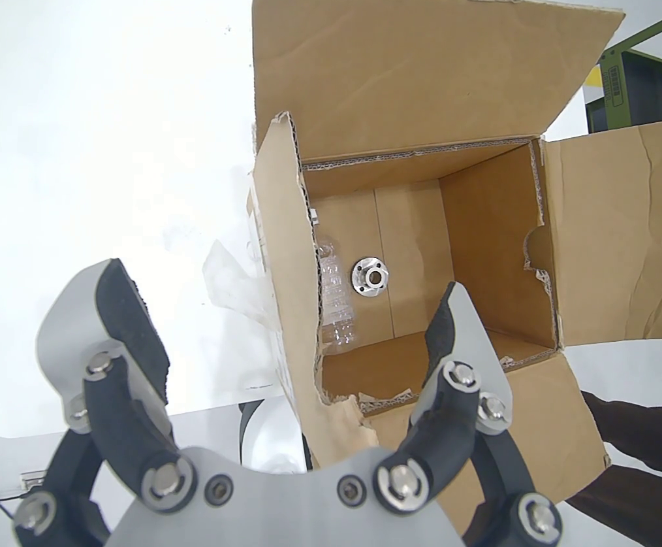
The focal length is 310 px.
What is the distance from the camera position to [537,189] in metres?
0.358

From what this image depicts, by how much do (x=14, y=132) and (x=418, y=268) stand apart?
56.5 centimetres

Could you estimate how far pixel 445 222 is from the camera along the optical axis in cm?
50.0

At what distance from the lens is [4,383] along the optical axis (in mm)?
316

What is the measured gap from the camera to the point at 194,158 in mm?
384

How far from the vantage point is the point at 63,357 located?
7.5cm

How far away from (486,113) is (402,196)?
189 millimetres

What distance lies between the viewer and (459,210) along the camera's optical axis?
0.470 metres

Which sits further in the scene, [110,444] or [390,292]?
[390,292]

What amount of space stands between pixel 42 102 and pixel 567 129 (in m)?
0.817

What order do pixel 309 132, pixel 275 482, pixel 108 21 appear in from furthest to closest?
pixel 108 21 > pixel 309 132 > pixel 275 482

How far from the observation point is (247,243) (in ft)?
1.348

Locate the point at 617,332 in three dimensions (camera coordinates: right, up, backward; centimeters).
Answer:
(32.3, -6.6, -37.3)

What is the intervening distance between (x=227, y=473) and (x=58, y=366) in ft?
0.190

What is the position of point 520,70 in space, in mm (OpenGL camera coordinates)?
(153, 164, -260)

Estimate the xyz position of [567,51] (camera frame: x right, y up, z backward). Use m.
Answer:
(0.194, 0.181, -0.260)

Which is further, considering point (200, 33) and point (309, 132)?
point (200, 33)

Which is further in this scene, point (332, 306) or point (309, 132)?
point (332, 306)

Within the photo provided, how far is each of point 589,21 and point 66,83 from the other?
534 mm

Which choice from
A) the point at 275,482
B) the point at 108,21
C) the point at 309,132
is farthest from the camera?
the point at 108,21

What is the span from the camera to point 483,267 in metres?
0.449

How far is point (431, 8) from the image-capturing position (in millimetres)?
189

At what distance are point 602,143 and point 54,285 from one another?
0.635 metres
